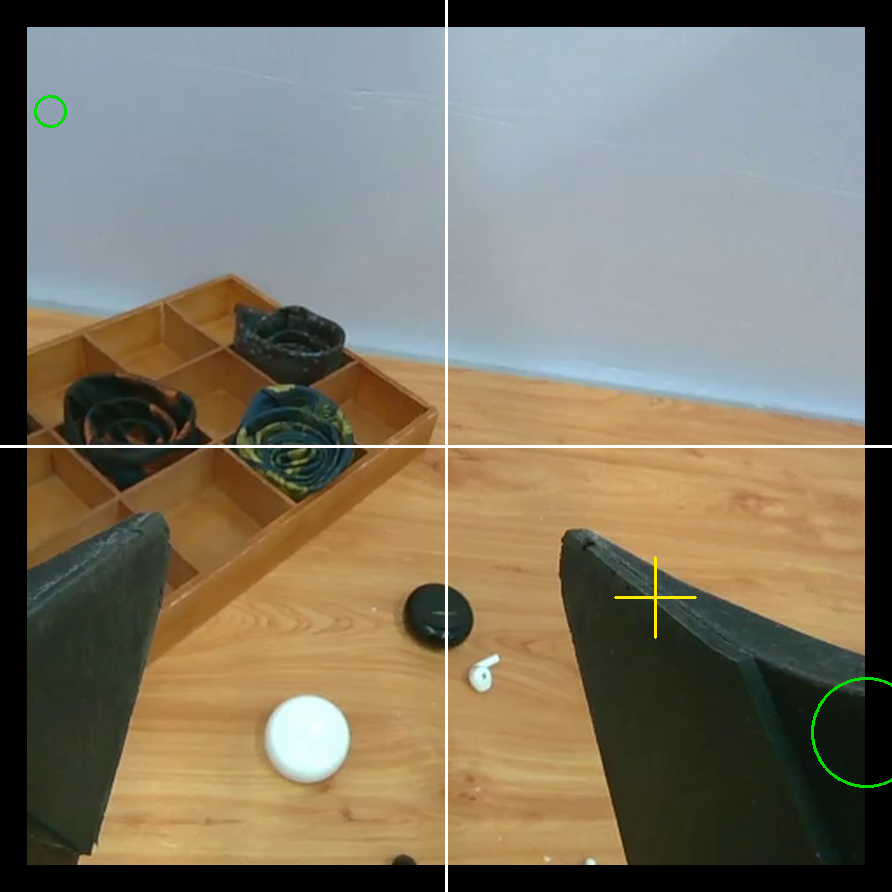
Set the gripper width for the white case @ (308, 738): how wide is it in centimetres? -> 4.8
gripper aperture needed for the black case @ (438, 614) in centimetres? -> 4.9
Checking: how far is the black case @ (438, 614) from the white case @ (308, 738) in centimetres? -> 12.6
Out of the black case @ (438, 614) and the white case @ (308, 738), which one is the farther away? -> black case
